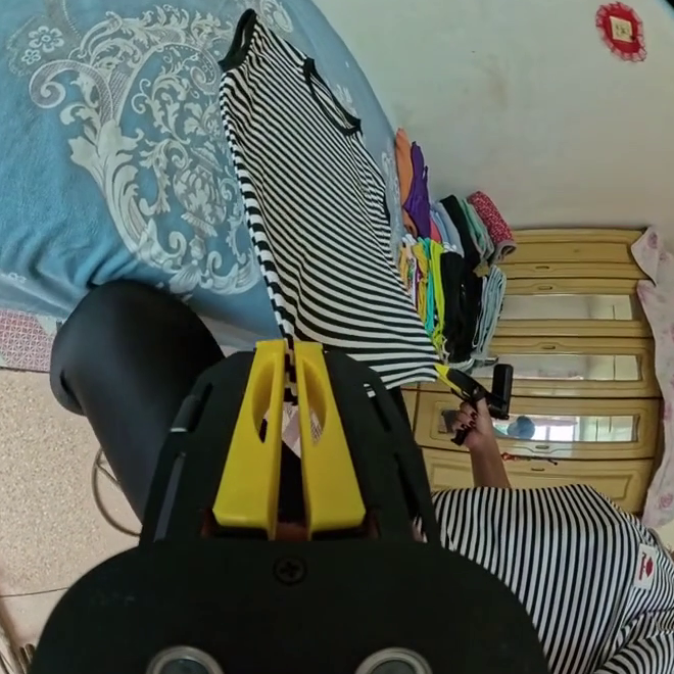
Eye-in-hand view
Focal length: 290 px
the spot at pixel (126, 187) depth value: 26 cm
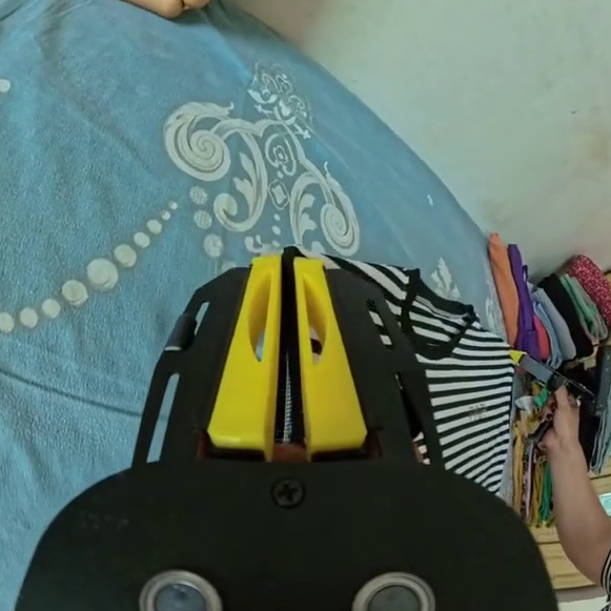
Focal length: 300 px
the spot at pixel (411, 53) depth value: 56 cm
